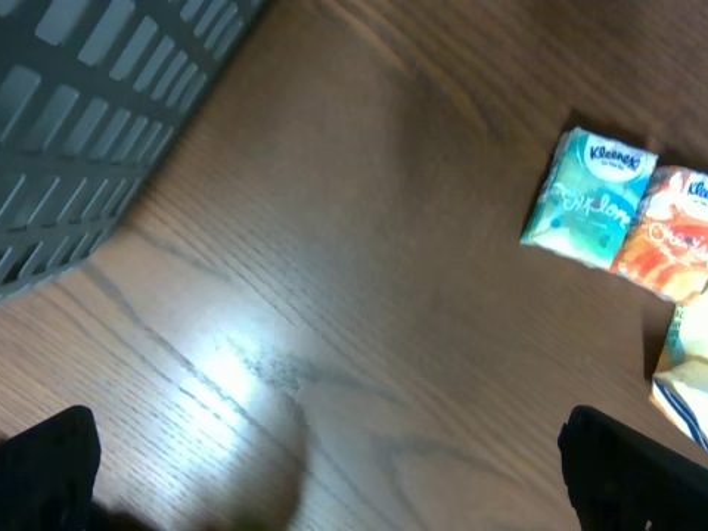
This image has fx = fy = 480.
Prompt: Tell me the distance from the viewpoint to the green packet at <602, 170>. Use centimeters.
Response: 28.2

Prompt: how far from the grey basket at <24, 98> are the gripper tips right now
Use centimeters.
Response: 14.2

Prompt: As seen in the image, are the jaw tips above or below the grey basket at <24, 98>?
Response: below

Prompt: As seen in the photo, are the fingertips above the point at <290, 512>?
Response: yes

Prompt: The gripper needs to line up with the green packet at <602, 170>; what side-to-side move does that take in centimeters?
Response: 16.5 right

